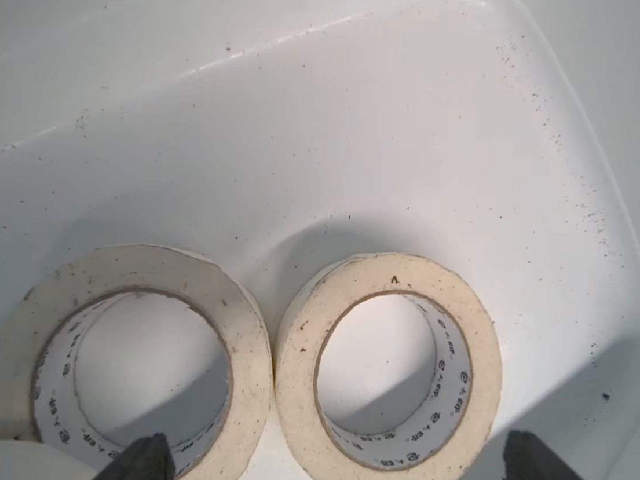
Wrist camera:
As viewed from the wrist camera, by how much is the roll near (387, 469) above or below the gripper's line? down 97 mm
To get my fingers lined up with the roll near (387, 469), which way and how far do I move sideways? right 21 mm
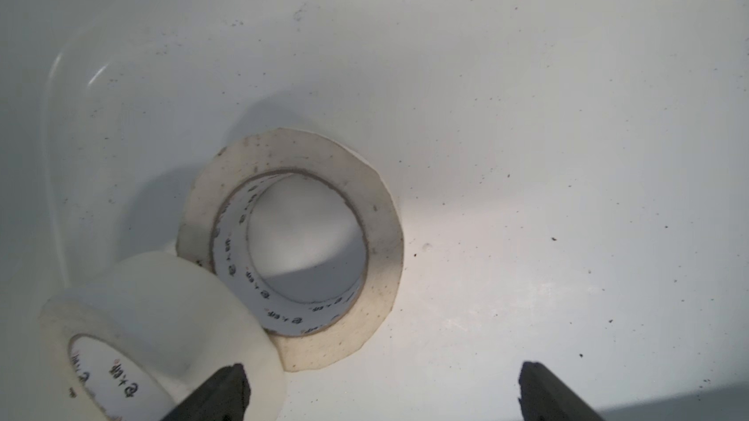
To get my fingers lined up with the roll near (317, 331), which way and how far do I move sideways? left 35 mm
